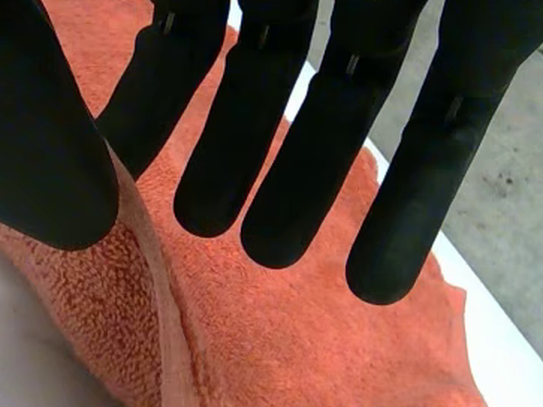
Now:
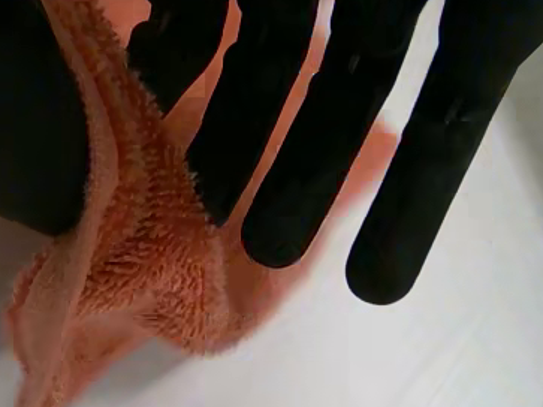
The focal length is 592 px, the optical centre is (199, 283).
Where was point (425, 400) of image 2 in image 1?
out of view
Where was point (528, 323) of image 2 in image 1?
out of view
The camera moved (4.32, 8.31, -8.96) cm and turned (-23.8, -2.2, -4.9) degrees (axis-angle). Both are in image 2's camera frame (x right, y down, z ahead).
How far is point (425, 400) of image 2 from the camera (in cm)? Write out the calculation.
Same point in image 1: out of view, so can't triangulate
Depth by eye ~ 40.1 cm
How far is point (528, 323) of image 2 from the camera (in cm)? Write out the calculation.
Same point in image 1: out of view, so can't triangulate
Depth by eye ~ 55.0 cm
